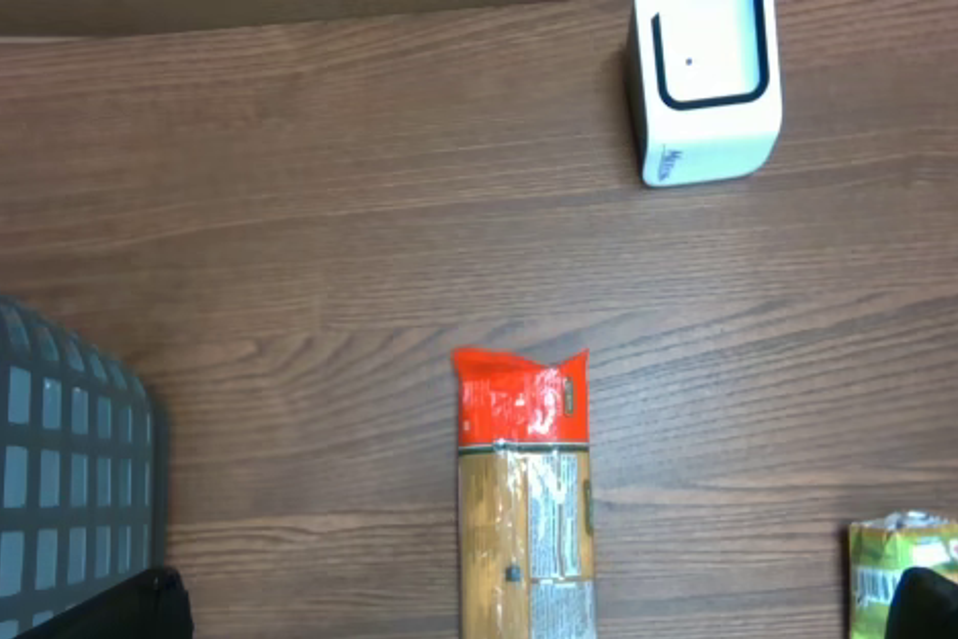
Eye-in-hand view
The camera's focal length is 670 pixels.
From where the fingers are now, what move reaches the small white box scanner? Give all three directions.
Answer: Right by 0.111 m, up by 0.075 m and forward by 0.405 m
Work out how far left or right the green packet is from the claw.
Answer: Right by 0.226 m
What's the forward offset of the green packet from the fingertips along the tool axis?
Answer: 0.243 m
